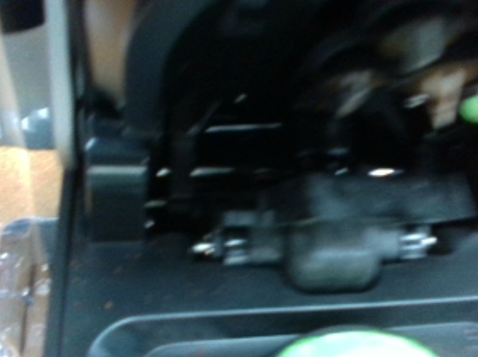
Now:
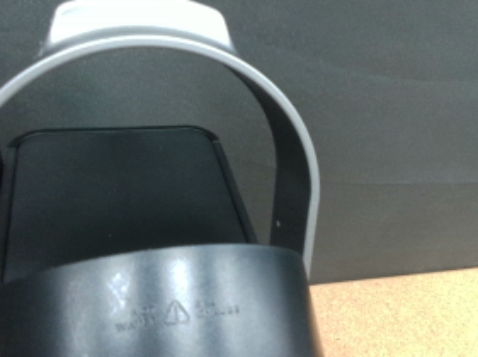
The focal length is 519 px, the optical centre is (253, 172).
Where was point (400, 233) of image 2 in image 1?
out of view
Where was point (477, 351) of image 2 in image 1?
out of view
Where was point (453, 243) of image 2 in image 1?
out of view
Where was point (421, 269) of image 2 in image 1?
out of view
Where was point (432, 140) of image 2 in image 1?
out of view
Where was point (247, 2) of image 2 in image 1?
out of view
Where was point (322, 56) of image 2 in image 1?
out of view
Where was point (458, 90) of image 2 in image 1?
out of view
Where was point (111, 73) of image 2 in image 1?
out of view
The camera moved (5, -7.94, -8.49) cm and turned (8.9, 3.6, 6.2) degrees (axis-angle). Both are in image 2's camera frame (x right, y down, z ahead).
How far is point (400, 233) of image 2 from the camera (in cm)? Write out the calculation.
Match in image 1: out of view, so can't triangulate
Estimated depth ≈ 58.8 cm
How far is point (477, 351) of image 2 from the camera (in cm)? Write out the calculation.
Match in image 1: out of view, so can't triangulate
Estimated depth ≈ 59.5 cm
